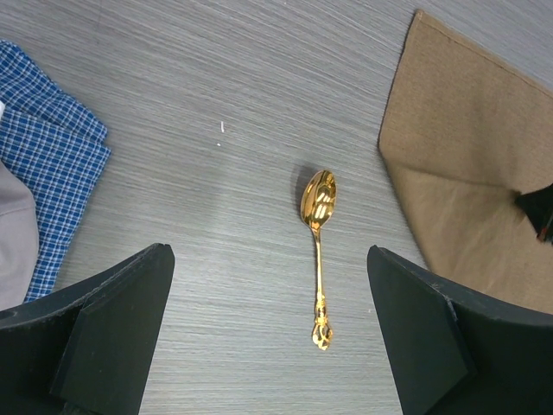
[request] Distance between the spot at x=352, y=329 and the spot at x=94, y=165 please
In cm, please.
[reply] 32.6
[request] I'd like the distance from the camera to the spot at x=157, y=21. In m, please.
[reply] 0.301
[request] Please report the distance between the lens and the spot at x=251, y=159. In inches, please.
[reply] 13.5
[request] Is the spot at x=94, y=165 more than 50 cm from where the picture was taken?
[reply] no
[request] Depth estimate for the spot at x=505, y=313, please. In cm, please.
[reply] 7.3
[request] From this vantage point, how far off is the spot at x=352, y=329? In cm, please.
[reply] 40.5
